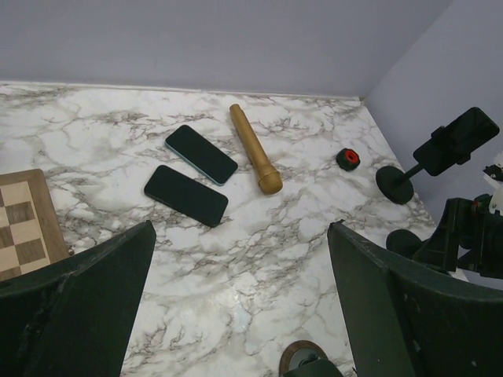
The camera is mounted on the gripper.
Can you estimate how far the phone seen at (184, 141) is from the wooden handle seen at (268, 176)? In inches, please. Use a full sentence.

In the real scene, the wooden handle seen at (268, 176) and the phone seen at (184, 141) are separated by 7.2 inches, point to point.

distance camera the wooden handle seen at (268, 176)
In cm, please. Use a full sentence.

Along the camera's viewing axis, the wooden handle seen at (268, 176) is 61.4 centimeters out.

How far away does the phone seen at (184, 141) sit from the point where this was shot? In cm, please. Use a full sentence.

The range from the camera to the phone seen at (184, 141) is 62.2 centimeters.

